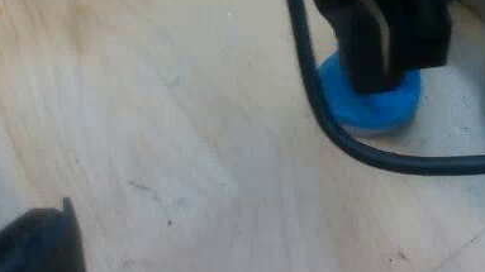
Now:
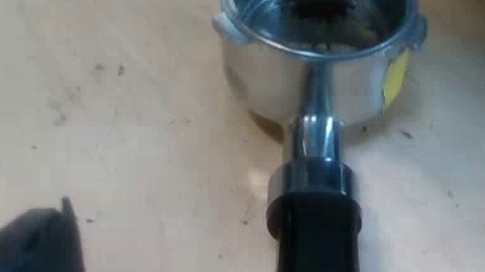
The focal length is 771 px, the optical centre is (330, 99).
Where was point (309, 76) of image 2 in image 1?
out of view
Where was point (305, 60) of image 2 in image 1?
out of view
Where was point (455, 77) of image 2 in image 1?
out of view
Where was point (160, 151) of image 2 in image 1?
out of view
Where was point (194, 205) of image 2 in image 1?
out of view
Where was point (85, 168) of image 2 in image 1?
out of view
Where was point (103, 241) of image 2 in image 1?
out of view
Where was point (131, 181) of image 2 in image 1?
out of view
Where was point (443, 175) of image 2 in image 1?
out of view
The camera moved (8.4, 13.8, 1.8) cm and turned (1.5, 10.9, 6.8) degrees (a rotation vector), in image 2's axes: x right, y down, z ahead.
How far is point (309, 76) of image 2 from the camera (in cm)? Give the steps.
Match in image 1: out of view, so can't triangulate
Depth by eye ≈ 21.9 cm
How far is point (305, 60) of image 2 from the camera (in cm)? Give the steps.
Match in image 1: out of view, so can't triangulate
Depth by eye ≈ 21.4 cm
